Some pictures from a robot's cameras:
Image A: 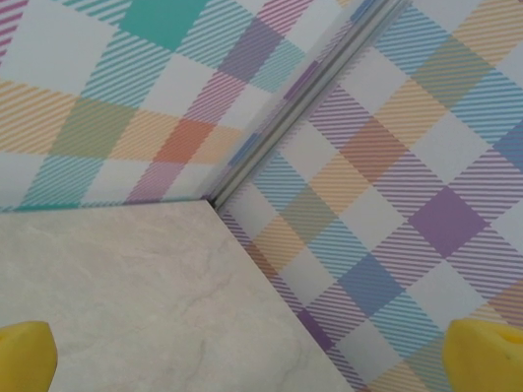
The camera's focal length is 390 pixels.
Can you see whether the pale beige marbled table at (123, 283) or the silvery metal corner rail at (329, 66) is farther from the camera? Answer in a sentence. Of the pale beige marbled table at (123, 283) and the silvery metal corner rail at (329, 66), the more remote from the camera is the silvery metal corner rail.
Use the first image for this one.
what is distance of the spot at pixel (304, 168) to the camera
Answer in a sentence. From where the picture was taken, the spot at pixel (304, 168) is about 77.5 cm away.
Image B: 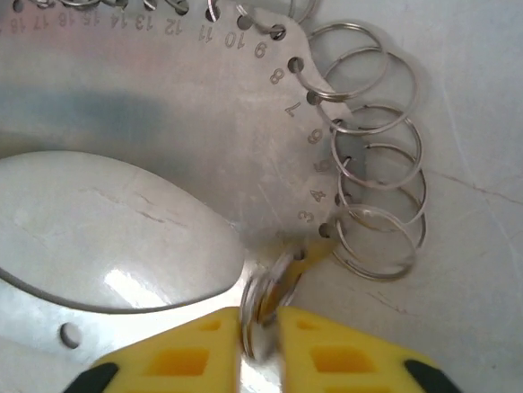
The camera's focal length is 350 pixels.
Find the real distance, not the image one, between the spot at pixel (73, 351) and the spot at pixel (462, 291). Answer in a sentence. Between the spot at pixel (73, 351) and the spot at pixel (462, 291), the distance is 12.2 cm.
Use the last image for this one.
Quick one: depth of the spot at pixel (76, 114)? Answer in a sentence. The camera is separated from the spot at pixel (76, 114) by 11.2 cm.
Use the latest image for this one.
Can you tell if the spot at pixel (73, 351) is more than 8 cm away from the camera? Yep.
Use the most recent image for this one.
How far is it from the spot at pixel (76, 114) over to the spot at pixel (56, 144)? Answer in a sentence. The distance separating the spot at pixel (76, 114) and the spot at pixel (56, 144) is roughly 1.3 cm.
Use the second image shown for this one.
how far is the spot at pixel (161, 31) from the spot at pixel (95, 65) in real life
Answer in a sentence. The distance separating the spot at pixel (95, 65) and the spot at pixel (161, 31) is roughly 2.5 cm.
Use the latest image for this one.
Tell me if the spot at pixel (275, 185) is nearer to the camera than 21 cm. Yep.
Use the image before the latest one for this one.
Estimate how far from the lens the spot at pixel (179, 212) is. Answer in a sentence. The spot at pixel (179, 212) appears at a camera distance of 70.0 cm.
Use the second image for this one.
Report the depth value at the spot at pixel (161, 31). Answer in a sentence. In camera coordinates, the spot at pixel (161, 31) has a depth of 10.2 cm.
